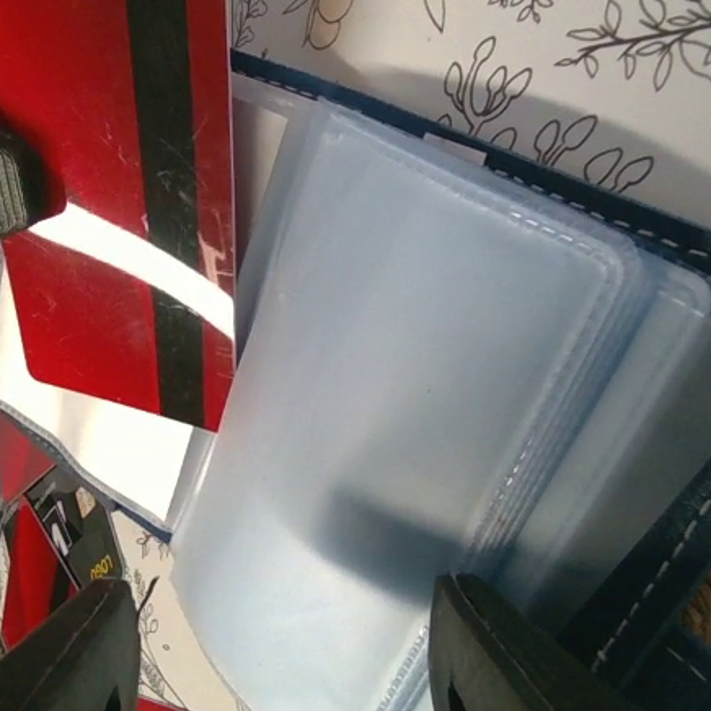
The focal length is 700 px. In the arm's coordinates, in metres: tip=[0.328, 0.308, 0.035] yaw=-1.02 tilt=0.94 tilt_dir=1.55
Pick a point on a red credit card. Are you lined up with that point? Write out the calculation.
Red credit card: pixel (90, 44)
Spot straight below the gripper: (371, 590)
Error right in the picture ≈ -0.037 m
Error up in the picture ≈ 0.089 m
Picture right, in the arm's axes = (cos(yaw), sin(yaw)) = (cos(-1.02), sin(-1.02)) = (0.523, -0.852)
Picture up, in the arm's axes = (-sin(yaw), cos(yaw)) = (0.852, 0.523)
Move = error right × picture right + error up × picture up = -0.037 × (0.523, -0.852) + 0.089 × (0.852, 0.523) = (0.056, 0.078) m
Goal = tip + move = (0.328, 0.308) + (0.056, 0.078) = (0.384, 0.386) m
Length of the move = √(0.056² + 0.078²) = 0.096 m
Lined up (within 0.02 m)? 0.096 ≥ 0.02, so no
